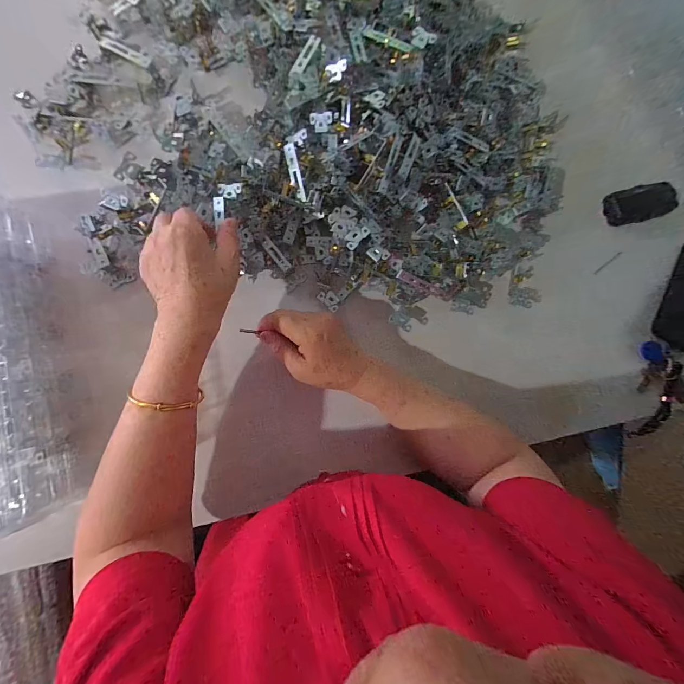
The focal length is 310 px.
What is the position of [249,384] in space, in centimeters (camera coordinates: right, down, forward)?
(-12.4, 5.7, 41.6)

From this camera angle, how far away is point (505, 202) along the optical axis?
0.470 metres

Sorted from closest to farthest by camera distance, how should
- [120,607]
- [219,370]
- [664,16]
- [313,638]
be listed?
[313,638], [120,607], [219,370], [664,16]

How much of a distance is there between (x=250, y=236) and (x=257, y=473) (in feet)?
1.027

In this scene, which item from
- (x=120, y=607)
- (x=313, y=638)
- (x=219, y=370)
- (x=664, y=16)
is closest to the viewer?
(x=313, y=638)

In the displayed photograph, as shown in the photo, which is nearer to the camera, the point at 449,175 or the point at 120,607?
the point at 120,607

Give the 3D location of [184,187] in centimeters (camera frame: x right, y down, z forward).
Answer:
(-18.2, -17.8, 36.0)

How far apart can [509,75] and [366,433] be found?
1.885 ft

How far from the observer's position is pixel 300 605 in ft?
0.709

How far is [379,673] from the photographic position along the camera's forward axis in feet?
0.598

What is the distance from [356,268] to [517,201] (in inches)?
10.57

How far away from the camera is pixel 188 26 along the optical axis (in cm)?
43.5

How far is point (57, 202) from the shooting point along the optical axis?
1.297ft

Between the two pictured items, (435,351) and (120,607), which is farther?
(435,351)

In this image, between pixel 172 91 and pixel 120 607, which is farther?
pixel 172 91

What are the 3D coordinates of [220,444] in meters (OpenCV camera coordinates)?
(-0.158, 0.134, 0.407)

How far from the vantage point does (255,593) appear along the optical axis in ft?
0.745

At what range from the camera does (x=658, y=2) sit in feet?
1.507

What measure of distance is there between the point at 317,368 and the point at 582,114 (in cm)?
65.5

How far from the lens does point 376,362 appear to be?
399mm

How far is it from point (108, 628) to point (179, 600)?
0.046 metres

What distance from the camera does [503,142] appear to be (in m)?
0.460

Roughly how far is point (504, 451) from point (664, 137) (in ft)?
1.895
